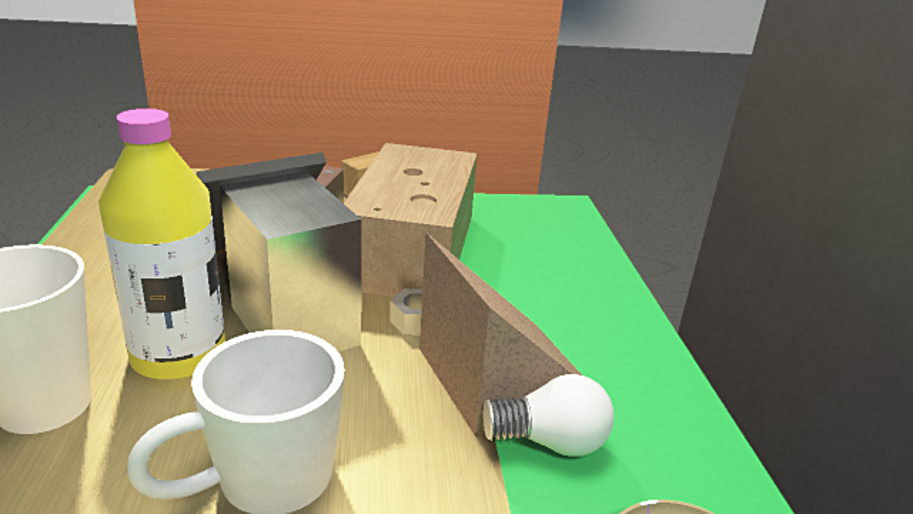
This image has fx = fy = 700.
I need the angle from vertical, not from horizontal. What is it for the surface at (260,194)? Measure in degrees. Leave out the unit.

90

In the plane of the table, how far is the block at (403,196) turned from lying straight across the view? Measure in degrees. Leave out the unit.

82

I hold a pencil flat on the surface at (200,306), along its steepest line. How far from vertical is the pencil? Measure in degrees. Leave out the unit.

0

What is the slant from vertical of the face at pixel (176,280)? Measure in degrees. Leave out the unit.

0

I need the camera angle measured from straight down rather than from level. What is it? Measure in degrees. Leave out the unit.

61

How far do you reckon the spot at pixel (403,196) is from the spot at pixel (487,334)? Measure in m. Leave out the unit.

0.228

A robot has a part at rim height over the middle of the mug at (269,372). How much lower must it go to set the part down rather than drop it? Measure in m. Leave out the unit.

0.070

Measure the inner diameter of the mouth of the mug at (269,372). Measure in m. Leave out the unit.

0.072

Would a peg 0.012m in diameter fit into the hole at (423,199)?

Yes.

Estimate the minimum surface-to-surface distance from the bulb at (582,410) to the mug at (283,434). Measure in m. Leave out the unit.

0.092

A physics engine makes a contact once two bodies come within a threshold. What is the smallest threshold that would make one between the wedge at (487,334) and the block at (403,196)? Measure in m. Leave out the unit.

0.054

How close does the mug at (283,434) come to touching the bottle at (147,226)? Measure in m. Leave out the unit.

0.078

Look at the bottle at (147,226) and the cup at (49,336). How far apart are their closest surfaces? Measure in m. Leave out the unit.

0.019

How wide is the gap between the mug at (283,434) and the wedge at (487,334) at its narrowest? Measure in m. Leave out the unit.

0.087

